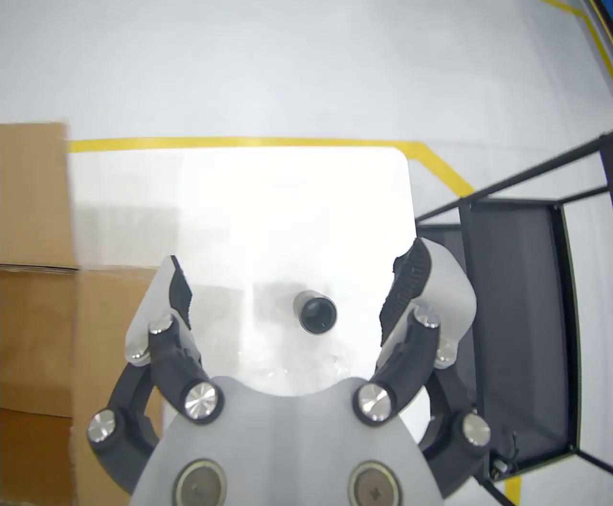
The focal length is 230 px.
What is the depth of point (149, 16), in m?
1.13
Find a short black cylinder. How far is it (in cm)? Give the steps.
Position in the image: (317, 315)
Edges: (300, 325), (328, 298)
Size in pixels = √((328 − 300)² + (325 − 298)²) = 39 px
Physical size ≈ 5.1 cm
Distance = focal length × physical size ÷ size in pixels = 230 × 5.1 ÷ 39 = 30.1 cm
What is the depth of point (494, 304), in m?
0.61
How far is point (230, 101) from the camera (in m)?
1.07
